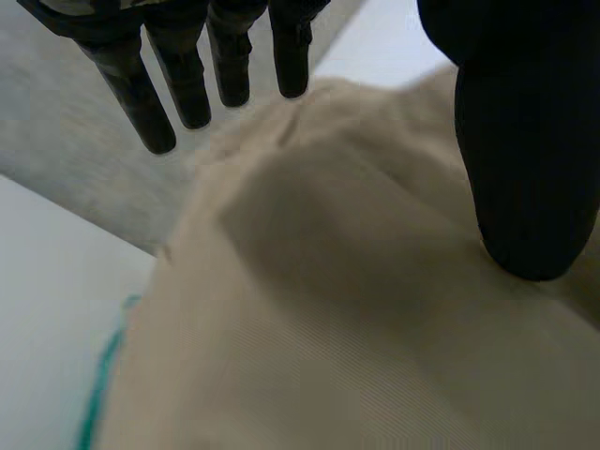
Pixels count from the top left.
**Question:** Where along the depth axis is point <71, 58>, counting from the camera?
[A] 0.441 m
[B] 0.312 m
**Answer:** A

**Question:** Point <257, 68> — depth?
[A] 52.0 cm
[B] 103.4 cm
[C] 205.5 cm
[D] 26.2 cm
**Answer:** A

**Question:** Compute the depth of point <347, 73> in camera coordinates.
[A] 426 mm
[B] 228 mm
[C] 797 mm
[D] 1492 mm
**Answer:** A

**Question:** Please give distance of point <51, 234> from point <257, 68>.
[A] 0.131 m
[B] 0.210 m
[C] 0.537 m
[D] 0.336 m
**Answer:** D

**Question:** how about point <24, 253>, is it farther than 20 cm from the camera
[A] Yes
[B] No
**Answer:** A

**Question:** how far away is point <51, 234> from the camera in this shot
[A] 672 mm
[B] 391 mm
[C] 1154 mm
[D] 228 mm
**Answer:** B

